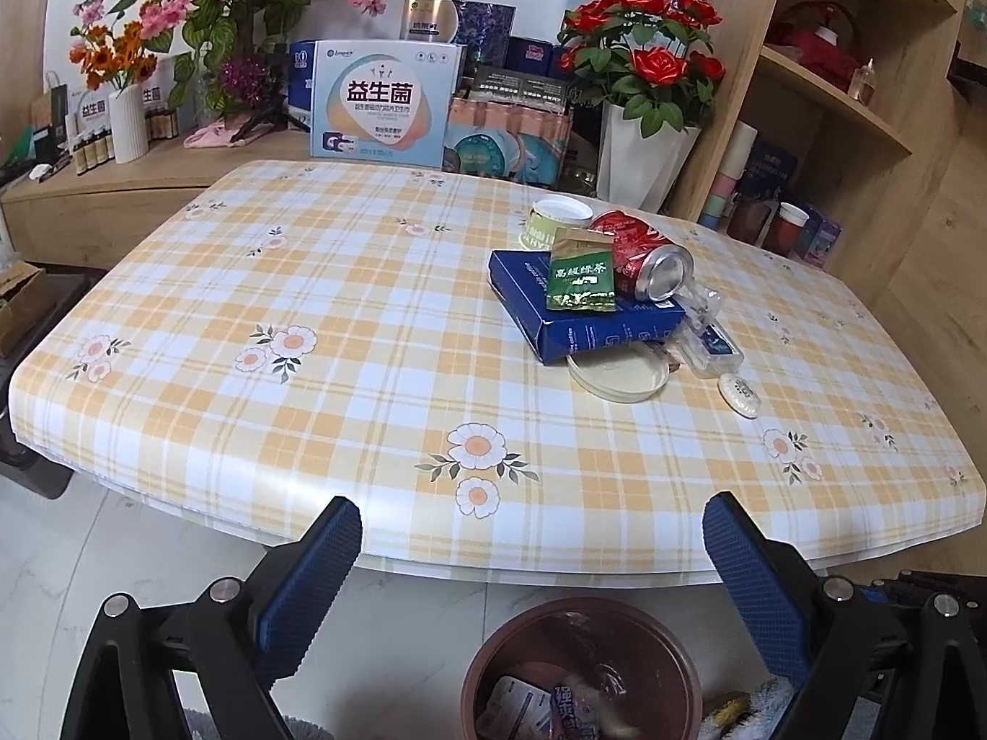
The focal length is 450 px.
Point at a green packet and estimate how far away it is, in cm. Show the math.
Position in the image: (582, 256)
Opposite edges: (549, 267), (613, 270)
Apparent size = √((613 − 549)² + (270 − 267)²) = 64 px
Real size ≈ 5.4 cm
Distance from the camera = focal length × real size / apparent size = 450 × 5.4 / 64 = 38.0 cm
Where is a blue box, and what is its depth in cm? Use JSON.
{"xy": [518, 275], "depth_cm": 37.6}
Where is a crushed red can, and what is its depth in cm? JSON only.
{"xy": [649, 265], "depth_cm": 35.6}
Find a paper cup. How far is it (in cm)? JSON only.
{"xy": [550, 213], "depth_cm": 47.6}
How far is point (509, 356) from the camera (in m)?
0.363
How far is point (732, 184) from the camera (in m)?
0.704
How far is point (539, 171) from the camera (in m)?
0.676
